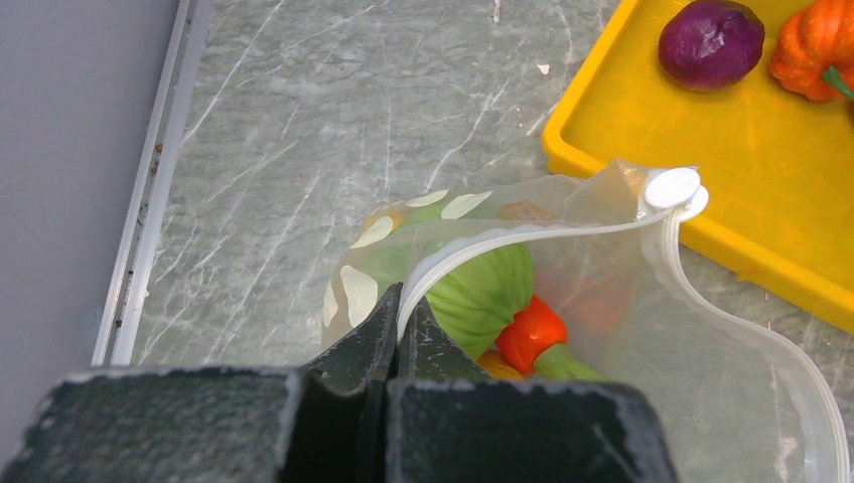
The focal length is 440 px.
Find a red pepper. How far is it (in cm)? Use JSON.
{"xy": [535, 331], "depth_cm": 25.8}
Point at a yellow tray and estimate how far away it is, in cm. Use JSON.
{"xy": [766, 141], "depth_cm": 36.9}
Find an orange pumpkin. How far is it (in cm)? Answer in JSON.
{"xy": [814, 52], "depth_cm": 32.8}
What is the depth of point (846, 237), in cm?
34.8
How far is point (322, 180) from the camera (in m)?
0.376
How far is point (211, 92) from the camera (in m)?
0.401
